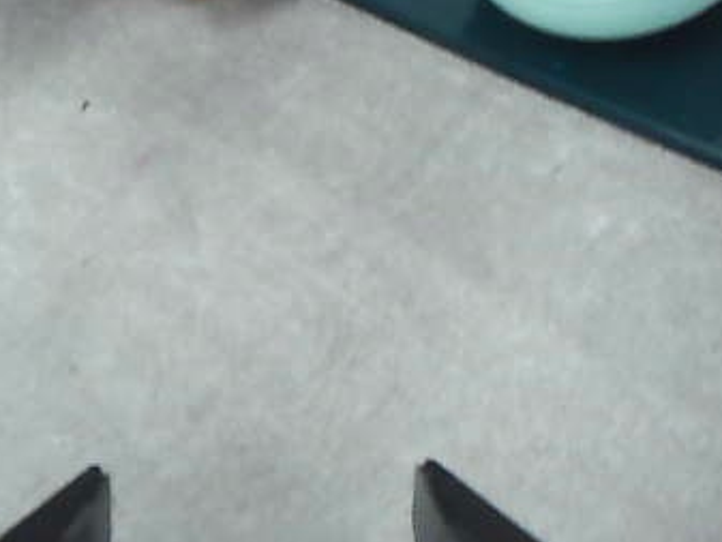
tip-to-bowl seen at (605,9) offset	4.4 in to the right / 1.4 in up / 8.5 in forward
